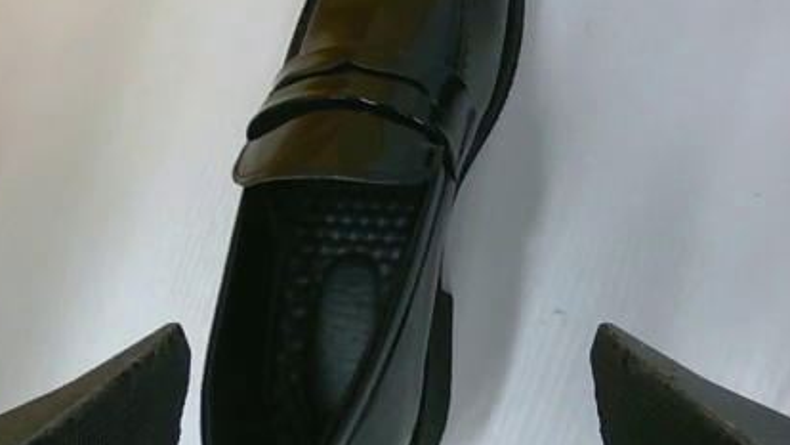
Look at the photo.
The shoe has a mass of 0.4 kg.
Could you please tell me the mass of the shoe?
The shoe has a mass of 0.4 kg.
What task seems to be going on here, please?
Probably picking up a shoe
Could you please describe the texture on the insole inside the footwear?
Small raised bumps
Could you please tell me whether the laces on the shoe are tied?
It has no laces; it's a slip-on.
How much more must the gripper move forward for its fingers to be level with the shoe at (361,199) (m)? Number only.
0.113
